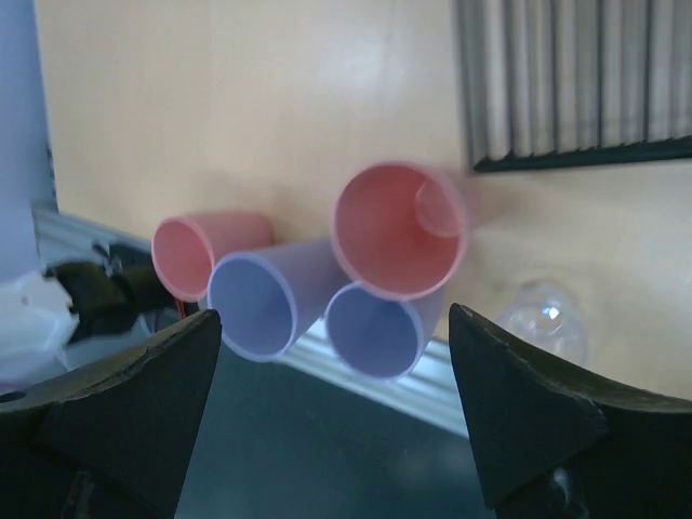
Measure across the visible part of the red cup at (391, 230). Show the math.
Physical span ≈ 8.7 cm
Endpoints: (332, 230), (470, 230)
Apparent span = 470 − 332 = 138 px
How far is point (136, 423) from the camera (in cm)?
9.1
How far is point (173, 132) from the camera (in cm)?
49.2
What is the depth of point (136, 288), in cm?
49.9
